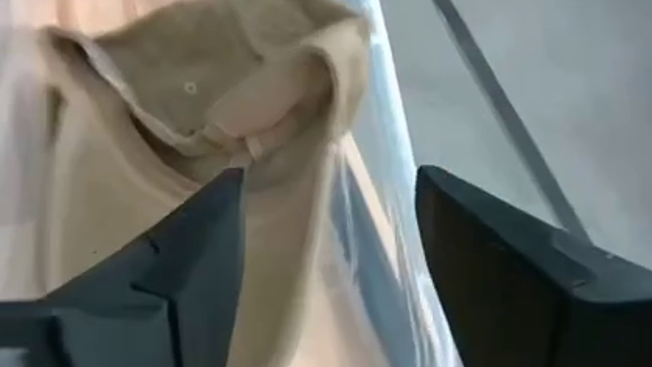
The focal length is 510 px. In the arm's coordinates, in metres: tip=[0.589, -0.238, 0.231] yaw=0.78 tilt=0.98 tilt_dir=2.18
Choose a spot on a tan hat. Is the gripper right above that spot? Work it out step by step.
Tan hat: pixel (206, 126)
Spot straight below the gripper: (215, 357)
Error right in the image ≈ -0.026 m
Error up in the image ≈ 0.099 m
Image right, in the arm's axes = (cos(yaw), sin(yaw)) = (cos(0.78), sin(0.78)) = (0.711, 0.703)
Image up, in the arm's axes = (-sin(yaw), cos(yaw)) = (-0.703, 0.711)
Move = error right × image right + error up × image up = -0.026 × (0.711, 0.703) + 0.099 × (-0.703, 0.711) = (-0.088, 0.052) m
New position = tip + move = (0.589, -0.238) + (-0.088, 0.052) = (0.501, -0.186) m
Distance to move = √((-0.088)² + 0.052²) = 0.102 m
Lined up (within 0.02 m)? 0.102 ≥ 0.02, so no
